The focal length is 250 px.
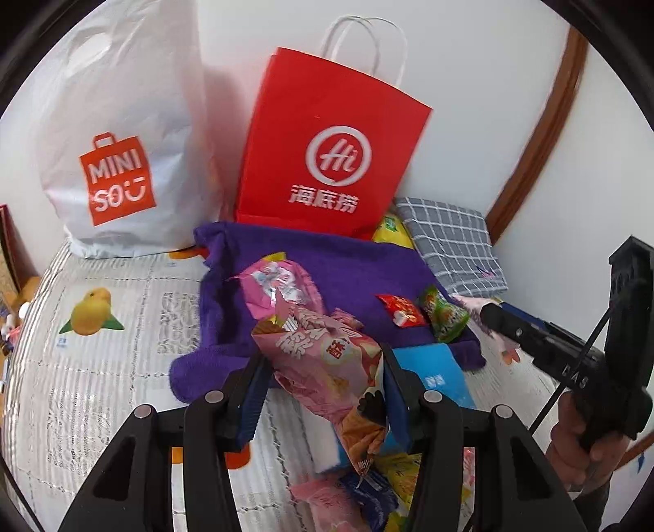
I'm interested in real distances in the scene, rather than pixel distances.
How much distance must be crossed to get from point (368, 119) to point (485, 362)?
377mm

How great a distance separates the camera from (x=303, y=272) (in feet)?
0.795

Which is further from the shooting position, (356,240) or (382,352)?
(356,240)

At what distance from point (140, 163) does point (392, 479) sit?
37.2 cm

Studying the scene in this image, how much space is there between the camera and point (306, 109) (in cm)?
23.5

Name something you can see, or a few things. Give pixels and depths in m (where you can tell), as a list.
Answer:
- pink crisp packet [327,360]: 0.089 m
- white plastic bag [122,135]

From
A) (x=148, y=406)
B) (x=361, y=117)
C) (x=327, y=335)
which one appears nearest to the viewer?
(x=148, y=406)

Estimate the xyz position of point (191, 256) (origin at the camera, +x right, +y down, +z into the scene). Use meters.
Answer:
(-0.170, -0.036, 0.294)

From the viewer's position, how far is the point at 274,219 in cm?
33.5

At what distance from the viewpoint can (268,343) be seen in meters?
0.096

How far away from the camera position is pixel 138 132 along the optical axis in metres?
0.157

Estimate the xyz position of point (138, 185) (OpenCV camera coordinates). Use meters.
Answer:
(-0.194, -0.104, 0.199)

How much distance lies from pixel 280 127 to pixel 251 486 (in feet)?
1.138

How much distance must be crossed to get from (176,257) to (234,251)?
8.0 cm

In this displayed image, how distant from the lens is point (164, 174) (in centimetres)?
20.5

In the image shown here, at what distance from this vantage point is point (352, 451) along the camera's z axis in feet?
0.275

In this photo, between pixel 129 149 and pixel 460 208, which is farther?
pixel 460 208

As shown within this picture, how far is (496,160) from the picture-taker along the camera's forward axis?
0.478m
